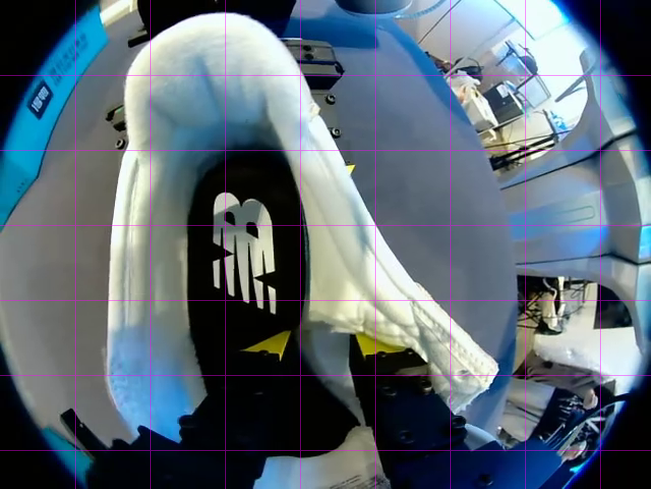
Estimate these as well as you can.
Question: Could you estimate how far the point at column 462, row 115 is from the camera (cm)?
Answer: 22.6 cm.

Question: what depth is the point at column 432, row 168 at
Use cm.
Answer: 18.6 cm.

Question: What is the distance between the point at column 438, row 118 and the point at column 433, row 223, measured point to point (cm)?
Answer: 14.9 cm.

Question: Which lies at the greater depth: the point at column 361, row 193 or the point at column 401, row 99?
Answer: The point at column 401, row 99.

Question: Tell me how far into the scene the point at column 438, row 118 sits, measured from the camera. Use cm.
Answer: 20.4 cm.

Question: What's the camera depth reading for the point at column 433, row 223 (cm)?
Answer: 17.8 cm.

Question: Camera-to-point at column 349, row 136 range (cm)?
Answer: 16.4 cm.

